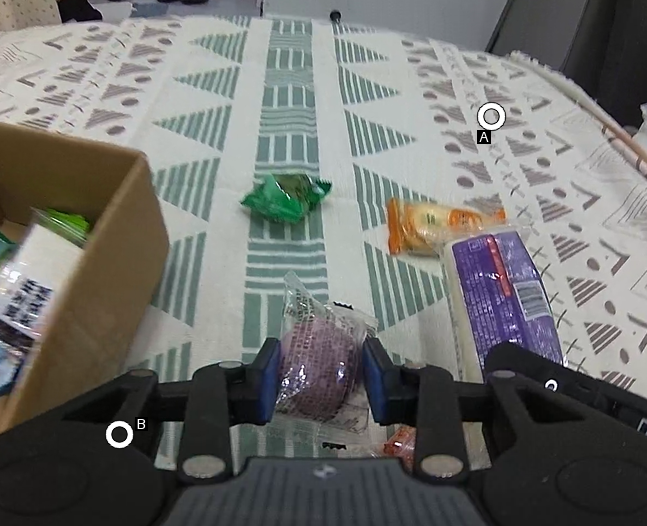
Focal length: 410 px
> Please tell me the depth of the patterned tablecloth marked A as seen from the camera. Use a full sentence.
In camera coordinates, the patterned tablecloth marked A has a depth of 42.8 cm.
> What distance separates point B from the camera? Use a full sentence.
Point B is at a depth of 6.4 cm.
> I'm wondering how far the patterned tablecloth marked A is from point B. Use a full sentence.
A string stretched from point B to the patterned tablecloth marked A would measure 47.9 cm.
